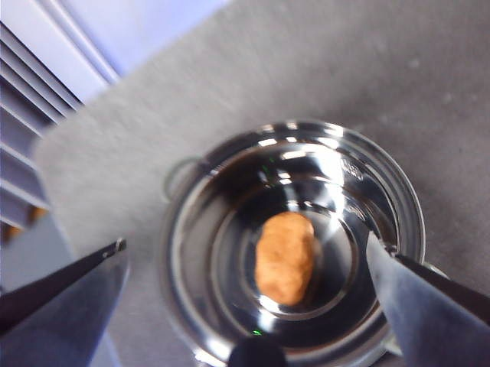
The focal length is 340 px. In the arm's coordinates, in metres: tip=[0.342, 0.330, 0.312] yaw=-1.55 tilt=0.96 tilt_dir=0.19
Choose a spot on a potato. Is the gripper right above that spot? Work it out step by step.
Potato: at (285, 258)
Where the gripper would land: (310, 351)
Error right in the image ≈ -0.009 m
Error up in the image ≈ 0.066 m
Image right, in the arm's axes = (cos(yaw), sin(yaw)) = (cos(-1.55), sin(-1.55)) = (0.021, -1.000)
Image up, in the arm's axes = (-sin(yaw), cos(yaw)) = (1.000, 0.021)
Move = error right × image right + error up × image up = -0.009 × (0.021, -1.000) + 0.066 × (1.000, 0.021) = (0.066, 0.010) m
New position = tip + move = (0.342, 0.330) + (0.066, 0.010) = (0.408, 0.340) m
Length of the move = √(0.066² + 0.010²) = 0.067 m
Lined up (within 0.02 m)? 0.067 ≥ 0.02, so no
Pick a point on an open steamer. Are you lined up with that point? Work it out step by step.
Open steamer: at (222, 191)
Where the gripper would land: (310, 351)
Error right in the image ≈ -0.077 m
Error up in the image ≈ 0.152 m
Image right, in the arm's axes = (cos(yaw), sin(yaw)) = (cos(-1.55), sin(-1.55)) = (0.021, -1.000)
Image up, in the arm's axes = (-sin(yaw), cos(yaw)) = (1.000, 0.021)
Move = error right × image right + error up × image up = -0.077 × (0.021, -1.000) + 0.152 × (1.000, 0.021) = (0.150, 0.080) m
New position = tip + move = (0.342, 0.330) + (0.150, 0.080) = (0.492, 0.410) m
Length of the move = √(0.150² + 0.080²) = 0.170 m
Lined up (within 0.02 m)? 0.170 ≥ 0.02, so no
